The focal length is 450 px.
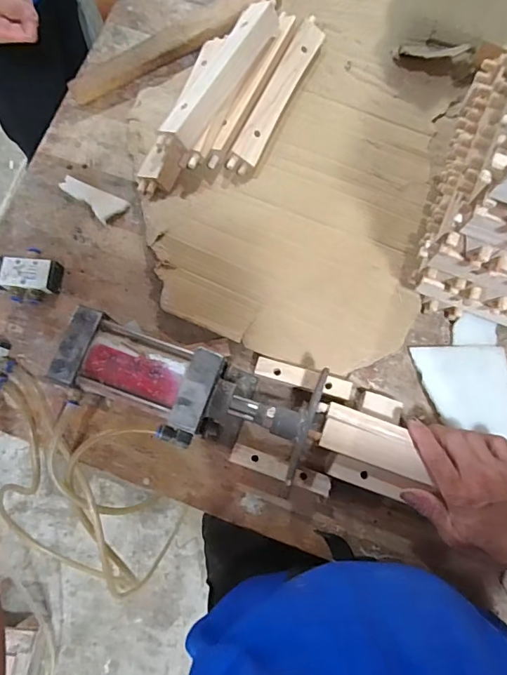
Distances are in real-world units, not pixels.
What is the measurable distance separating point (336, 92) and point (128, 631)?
1.434 metres

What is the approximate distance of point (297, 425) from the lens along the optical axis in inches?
20.15

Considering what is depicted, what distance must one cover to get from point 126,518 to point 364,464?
1.018 meters

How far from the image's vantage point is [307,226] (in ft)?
2.060

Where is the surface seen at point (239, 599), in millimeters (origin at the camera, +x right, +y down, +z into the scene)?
(-16, 302, 516)

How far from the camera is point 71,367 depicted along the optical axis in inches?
19.72

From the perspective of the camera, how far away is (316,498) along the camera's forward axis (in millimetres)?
562

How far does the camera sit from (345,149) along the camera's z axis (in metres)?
0.670

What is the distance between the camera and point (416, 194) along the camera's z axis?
652 millimetres

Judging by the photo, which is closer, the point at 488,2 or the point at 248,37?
the point at 248,37

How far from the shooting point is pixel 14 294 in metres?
0.614

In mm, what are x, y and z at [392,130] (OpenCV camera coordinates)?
(211, -315, 682)

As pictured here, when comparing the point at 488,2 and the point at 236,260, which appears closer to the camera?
the point at 236,260

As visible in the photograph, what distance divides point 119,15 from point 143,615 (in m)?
1.430

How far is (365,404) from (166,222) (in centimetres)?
36.5

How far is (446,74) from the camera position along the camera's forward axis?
0.692 m

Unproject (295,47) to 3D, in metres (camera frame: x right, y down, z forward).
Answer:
(0.064, -0.442, 0.681)

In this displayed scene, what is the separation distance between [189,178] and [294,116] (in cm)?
18.7

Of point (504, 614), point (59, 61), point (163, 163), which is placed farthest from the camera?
point (59, 61)

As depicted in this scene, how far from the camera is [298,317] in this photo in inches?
23.72

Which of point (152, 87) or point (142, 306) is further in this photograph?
point (152, 87)

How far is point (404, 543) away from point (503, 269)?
1.125ft

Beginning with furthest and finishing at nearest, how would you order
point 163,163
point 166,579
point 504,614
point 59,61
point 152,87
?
1. point 166,579
2. point 59,61
3. point 152,87
4. point 163,163
5. point 504,614
